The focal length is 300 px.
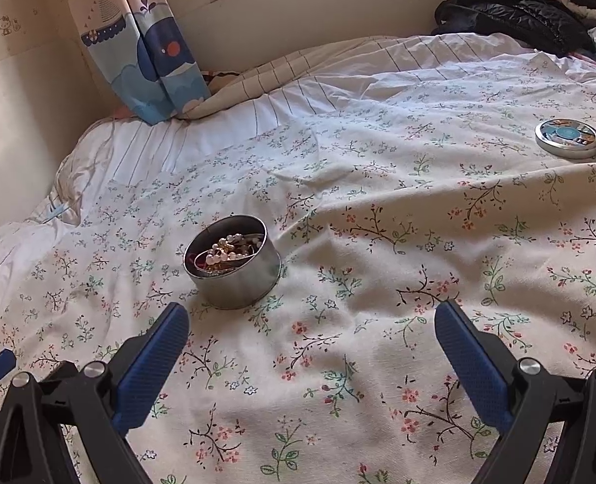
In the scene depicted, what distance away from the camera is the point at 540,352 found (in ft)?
0.444

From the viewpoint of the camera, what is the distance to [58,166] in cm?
82.9

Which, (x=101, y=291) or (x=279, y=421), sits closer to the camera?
(x=279, y=421)

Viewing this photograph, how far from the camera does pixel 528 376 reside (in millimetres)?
58

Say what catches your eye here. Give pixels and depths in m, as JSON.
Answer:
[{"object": "black jacket", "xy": [517, 14], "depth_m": 0.496}, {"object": "jewelry", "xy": [227, 253], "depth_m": 0.321}, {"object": "floral bedspread", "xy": [409, 260], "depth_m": 0.256}]

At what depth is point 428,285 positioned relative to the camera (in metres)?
0.235

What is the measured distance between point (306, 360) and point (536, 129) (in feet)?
1.313

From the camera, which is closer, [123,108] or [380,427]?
[380,427]

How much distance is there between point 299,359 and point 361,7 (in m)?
1.177

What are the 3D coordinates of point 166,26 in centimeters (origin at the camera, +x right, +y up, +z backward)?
(-47.7, 74.5, -79.8)

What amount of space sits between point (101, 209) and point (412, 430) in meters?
0.759

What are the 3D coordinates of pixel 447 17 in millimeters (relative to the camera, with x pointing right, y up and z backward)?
(492, 743, -710)

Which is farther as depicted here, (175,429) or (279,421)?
(175,429)

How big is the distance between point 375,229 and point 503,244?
0.124 meters

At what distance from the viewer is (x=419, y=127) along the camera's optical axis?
395 millimetres

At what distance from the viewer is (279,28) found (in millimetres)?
927

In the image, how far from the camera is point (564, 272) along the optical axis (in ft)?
0.521

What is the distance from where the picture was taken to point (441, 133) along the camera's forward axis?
0.360 m
